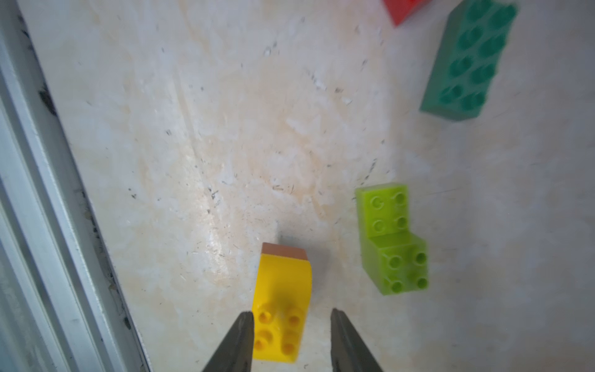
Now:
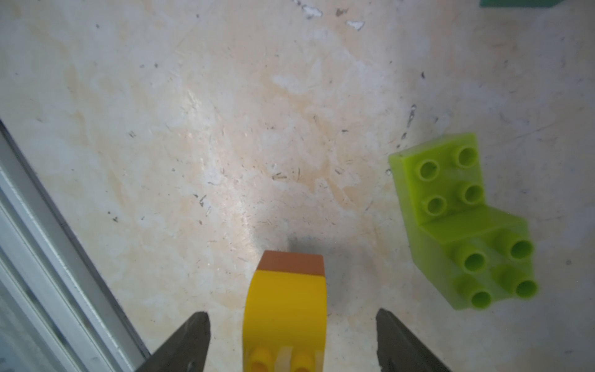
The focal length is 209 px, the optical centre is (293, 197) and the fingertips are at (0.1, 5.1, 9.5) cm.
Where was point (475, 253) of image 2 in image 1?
[396, 256]
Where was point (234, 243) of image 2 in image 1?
[232, 232]
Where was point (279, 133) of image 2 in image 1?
[283, 157]
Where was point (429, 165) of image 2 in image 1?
[377, 199]
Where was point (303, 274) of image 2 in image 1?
[297, 259]
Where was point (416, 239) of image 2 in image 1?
[365, 248]
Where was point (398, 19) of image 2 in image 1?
[373, 104]
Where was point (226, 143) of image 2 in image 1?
[243, 156]
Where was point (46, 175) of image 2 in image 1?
[79, 147]
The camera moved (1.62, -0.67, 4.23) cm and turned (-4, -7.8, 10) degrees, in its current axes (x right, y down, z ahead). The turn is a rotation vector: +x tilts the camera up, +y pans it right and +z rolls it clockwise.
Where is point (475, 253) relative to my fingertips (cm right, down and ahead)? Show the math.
In image 1: (396, 256)
Lens distortion: small
Without the rotation = (396, 256) rotated by (4, 7.8, -10) degrees = (440, 222)
Disparity in x = 440 − 475 = -35 px
Pixels from centre = 440 − 293 = 147 px
Depth = (focal length × move right − pixels from centre × move ahead) / disparity = (209 × 1.62 − 147 × 4.23) / (-35) = (338.58 − 621.81) / (-35) = -283.23 / (-35) = 8.1 cm
Right of the camera ≈ 7.1 cm
Down from the camera ≈ 2.0 cm
From the fingertips = (right, down, depth) − fingertips = (7.1, 2.0, 8.1) − (0.1, 5.1, 9.5) = (7.0, -3.1, -1.4) cm
Would the fingertips close on that exact spot? no
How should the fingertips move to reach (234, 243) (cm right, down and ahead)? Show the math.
In image 1: (232, 232)
Lens distortion: small
Without the rotation = (232, 232) rotated by (4, 7.8, -10) degrees = (268, 224)
Disparity in x = 268 − 234 = 34 px
Pixels from centre = 268 − 293 = -25 px
Depth = (focal length × move right − pixels from centre × move ahead) / disparity = (209 × 1.62 − (-25) × 4.23) / 34 = (338.58 − (-105.75)) / 34 = 444.33 / 34 = 13.1 cm
Right of the camera ≈ -3.7 cm
Down from the camera ≈ 2.7 cm
From the fingertips = (right, down, depth) − fingertips = (-3.7, 2.7, 13.1) − (0.1, 5.1, 9.5) = (-3.8, -2.4, 3.6) cm
Would the fingertips close on that exact spot? no
